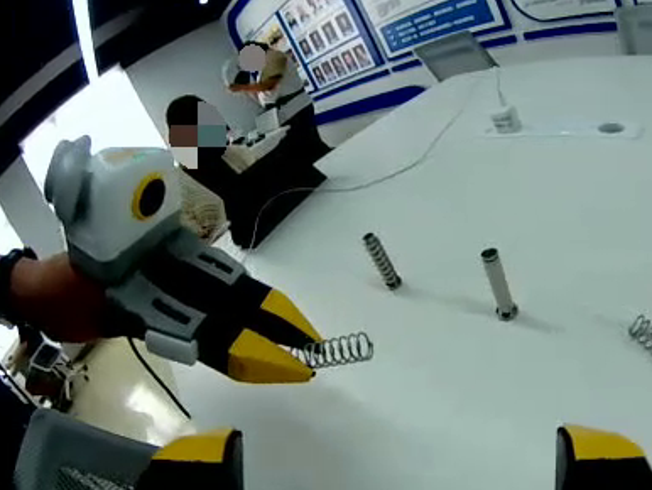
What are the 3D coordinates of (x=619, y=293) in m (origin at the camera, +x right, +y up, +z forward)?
(0.200, -0.032, 0.183)

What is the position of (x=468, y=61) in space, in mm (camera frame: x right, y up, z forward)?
(668, 943, 1517)

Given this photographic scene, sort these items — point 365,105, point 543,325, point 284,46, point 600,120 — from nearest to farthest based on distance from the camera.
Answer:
point 543,325, point 600,120, point 365,105, point 284,46

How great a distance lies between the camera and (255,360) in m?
0.181

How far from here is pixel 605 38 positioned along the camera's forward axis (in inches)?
50.79

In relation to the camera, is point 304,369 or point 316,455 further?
point 316,455

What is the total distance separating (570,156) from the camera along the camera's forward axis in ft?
1.155

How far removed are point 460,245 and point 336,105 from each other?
3.640m

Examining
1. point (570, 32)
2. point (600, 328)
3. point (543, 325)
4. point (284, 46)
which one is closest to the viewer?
point (600, 328)

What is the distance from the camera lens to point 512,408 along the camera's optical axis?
171 millimetres

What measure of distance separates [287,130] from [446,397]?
7.778 ft

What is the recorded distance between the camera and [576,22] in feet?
4.514

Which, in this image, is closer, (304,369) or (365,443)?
(304,369)

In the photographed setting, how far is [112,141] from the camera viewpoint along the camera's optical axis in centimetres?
359.5

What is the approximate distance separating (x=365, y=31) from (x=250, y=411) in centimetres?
313.2

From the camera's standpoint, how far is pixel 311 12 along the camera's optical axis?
116.42 inches

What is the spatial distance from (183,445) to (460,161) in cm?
49.7

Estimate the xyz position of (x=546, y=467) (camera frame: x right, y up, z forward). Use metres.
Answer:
(0.109, -0.117, 0.131)

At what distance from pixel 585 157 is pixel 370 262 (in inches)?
11.40

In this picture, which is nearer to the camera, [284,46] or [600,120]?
[600,120]

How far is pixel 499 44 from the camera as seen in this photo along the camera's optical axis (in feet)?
6.226

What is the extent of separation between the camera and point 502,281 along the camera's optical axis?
0.699 ft

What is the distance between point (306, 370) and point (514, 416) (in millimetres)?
123
